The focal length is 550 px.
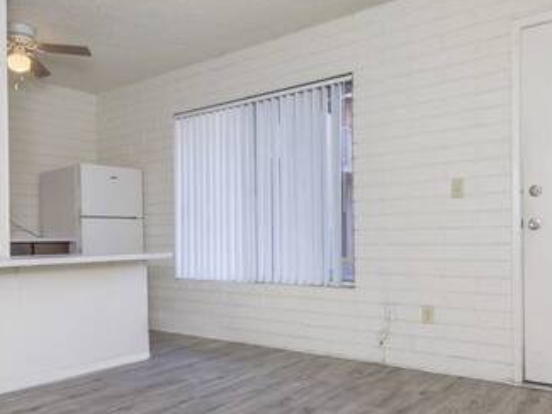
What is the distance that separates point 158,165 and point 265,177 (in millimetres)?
1244

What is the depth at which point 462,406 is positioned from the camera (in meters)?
2.86

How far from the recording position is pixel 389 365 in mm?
3700

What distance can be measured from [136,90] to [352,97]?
2326mm

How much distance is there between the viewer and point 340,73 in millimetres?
4068

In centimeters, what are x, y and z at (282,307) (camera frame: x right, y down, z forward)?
(4, 79, 426)

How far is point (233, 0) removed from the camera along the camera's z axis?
369cm

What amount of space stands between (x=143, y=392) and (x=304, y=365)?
118 cm

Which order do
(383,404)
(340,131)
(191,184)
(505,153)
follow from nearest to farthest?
(383,404)
(505,153)
(340,131)
(191,184)

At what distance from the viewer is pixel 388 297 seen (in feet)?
12.4

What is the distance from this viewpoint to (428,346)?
3.59 meters

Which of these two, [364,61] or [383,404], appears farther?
[364,61]

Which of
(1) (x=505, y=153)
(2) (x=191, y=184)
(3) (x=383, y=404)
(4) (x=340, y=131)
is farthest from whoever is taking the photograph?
(2) (x=191, y=184)

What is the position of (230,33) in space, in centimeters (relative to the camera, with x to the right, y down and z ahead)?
(-37, -129, 423)

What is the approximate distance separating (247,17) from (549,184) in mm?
2194

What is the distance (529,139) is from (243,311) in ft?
7.72

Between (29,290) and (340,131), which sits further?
(340,131)

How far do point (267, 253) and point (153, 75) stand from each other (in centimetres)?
207

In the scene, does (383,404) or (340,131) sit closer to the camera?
(383,404)

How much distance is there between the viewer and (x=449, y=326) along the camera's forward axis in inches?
139

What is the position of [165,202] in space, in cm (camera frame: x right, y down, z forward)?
(-105, -4, 508)

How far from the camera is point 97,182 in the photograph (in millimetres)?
4701

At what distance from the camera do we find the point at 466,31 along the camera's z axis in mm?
3596
